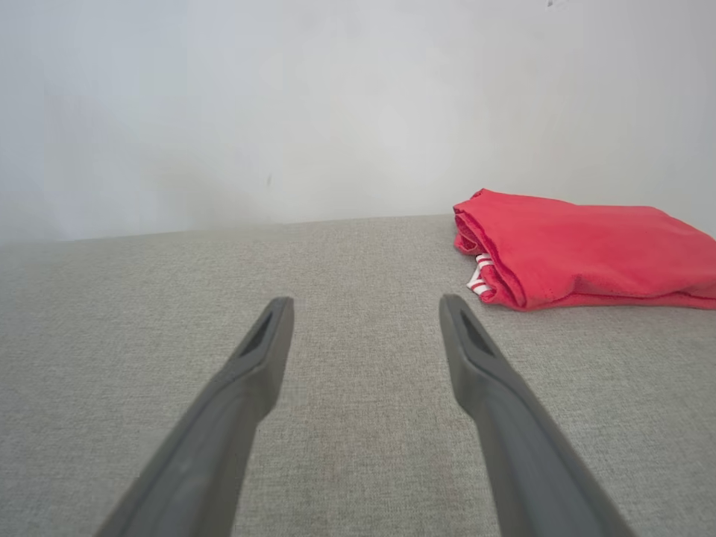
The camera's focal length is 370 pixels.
[INFO] the spot at <706, 423> distance from lens: 17.0 centimeters
[INFO] real distance the spot at <161, 155> to the spot at <501, 457>: 59.7 centimeters
[INFO] Euclidean distance the spot at <121, 89> to the spot at <74, 491>: 50.3 centimeters
[INFO] depth margin the spot at <503, 338> over the spot at <74, 491>: 5.9 centimeters
